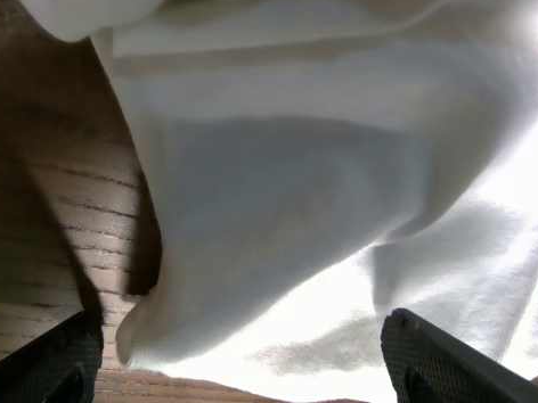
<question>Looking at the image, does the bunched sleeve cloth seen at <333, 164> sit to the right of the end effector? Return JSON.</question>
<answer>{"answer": true}</answer>
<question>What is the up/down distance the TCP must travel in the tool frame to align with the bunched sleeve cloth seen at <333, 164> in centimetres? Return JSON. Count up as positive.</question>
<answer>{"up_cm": 4.4}</answer>
